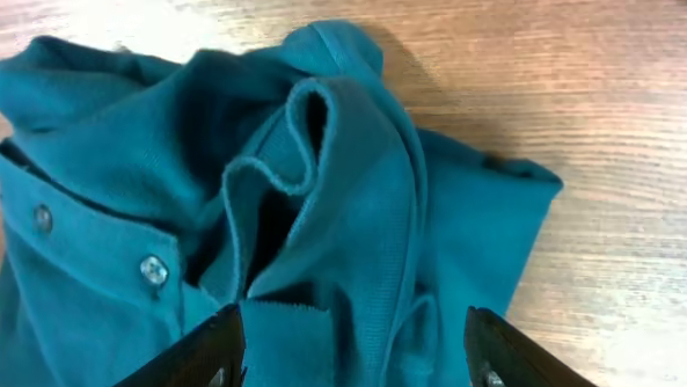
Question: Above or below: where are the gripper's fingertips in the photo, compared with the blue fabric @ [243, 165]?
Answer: below

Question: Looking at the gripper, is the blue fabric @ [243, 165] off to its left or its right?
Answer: left

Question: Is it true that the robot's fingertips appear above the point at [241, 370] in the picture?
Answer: yes

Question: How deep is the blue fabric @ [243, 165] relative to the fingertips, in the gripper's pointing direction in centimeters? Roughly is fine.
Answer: 5

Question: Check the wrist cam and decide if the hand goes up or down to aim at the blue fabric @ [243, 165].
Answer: up

